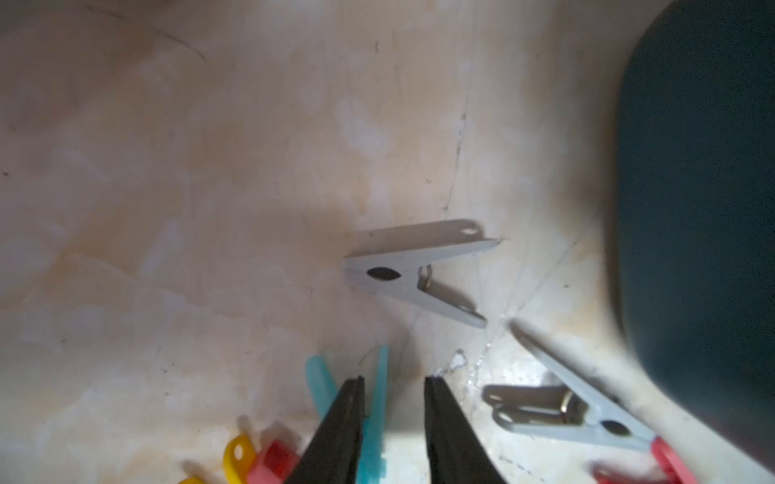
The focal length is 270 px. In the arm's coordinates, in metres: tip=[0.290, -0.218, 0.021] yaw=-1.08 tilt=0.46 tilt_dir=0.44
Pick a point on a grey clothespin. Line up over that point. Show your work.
Grey clothespin: pixel (415, 273)
Where the gripper would land: (390, 375)
Error right in the image: about 0.009 m
Error up in the image: about 0.040 m
Image right, in the arm's axes = (cos(yaw), sin(yaw)) = (cos(-1.08), sin(-1.08)) = (0.471, -0.882)
Image up, in the arm's axes = (-sin(yaw), cos(yaw)) = (0.882, 0.471)
Move = error right * image right + error up * image up = 0.009 * (0.471, -0.882) + 0.040 * (0.882, 0.471) = (0.040, 0.011) m
Target = tip + move = (0.290, -0.218) + (0.040, 0.011) = (0.330, -0.207) m
Distance to move = sqrt(0.040^2 + 0.011^2) = 0.041 m
Lined up already (within 0.02 m)? 0.041 >= 0.02, so no
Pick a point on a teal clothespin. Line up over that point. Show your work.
Teal clothespin: pixel (373, 418)
Where the gripper would land: (390, 375)
Error right in the image: about -0.006 m
Error up in the image: about -0.014 m
Image right, in the arm's axes = (cos(yaw), sin(yaw)) = (cos(-1.08), sin(-1.08)) = (0.471, -0.882)
Image up, in the arm's axes = (-sin(yaw), cos(yaw)) = (0.882, 0.471)
Move = error right * image right + error up * image up = -0.006 * (0.471, -0.882) + (-0.014) * (0.882, 0.471) = (-0.015, -0.001) m
Target = tip + move = (0.290, -0.218) + (-0.015, -0.001) = (0.275, -0.219) m
Distance to move = sqrt((-0.015)^2 + (-0.001)^2) = 0.015 m
Lined up already (within 0.02 m)? 0.015 < 0.02, so yes
